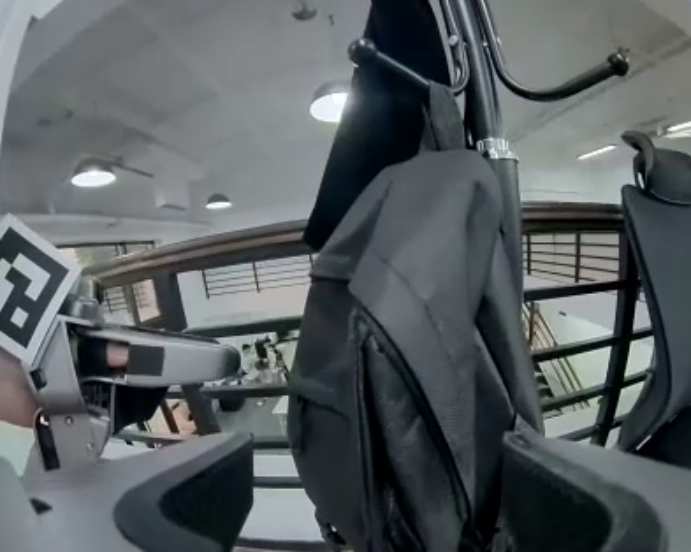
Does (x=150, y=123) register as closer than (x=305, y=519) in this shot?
No

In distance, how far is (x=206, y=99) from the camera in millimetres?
3039

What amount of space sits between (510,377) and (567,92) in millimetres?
246

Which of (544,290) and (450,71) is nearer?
(450,71)

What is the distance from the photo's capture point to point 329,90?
1.944 meters

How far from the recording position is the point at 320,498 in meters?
0.215

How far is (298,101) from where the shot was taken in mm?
3363

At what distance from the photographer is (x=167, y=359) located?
0.163 meters

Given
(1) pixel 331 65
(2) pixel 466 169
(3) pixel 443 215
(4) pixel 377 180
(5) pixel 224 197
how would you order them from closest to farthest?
(3) pixel 443 215
(2) pixel 466 169
(4) pixel 377 180
(1) pixel 331 65
(5) pixel 224 197

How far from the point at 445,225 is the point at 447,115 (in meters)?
0.131

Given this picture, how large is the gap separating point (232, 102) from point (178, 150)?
47.68 inches

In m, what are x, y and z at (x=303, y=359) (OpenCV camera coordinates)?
(-0.041, 0.079, 0.243)

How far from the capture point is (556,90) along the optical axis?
169 millimetres

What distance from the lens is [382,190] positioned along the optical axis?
17.6 centimetres

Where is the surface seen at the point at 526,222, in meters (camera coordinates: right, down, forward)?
(0.423, -0.137, 0.547)

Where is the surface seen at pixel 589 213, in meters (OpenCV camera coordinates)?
(0.623, -0.182, 0.527)

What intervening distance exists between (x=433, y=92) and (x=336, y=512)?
37.9cm

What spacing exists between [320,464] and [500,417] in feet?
0.574

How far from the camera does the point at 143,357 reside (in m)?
0.158

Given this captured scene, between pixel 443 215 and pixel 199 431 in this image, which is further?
pixel 199 431

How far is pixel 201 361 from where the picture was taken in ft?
0.576

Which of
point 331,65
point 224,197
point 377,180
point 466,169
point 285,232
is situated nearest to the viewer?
point 466,169

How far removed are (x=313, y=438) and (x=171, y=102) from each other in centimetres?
422.4
